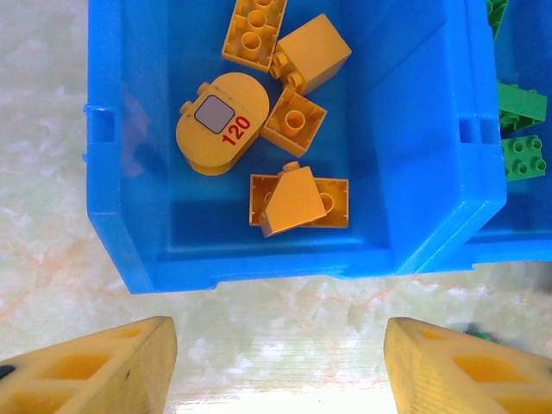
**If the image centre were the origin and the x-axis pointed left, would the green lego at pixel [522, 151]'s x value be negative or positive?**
negative

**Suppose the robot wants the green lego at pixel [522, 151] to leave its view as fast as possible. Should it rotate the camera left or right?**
left

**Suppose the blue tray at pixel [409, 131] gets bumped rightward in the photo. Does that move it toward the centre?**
no

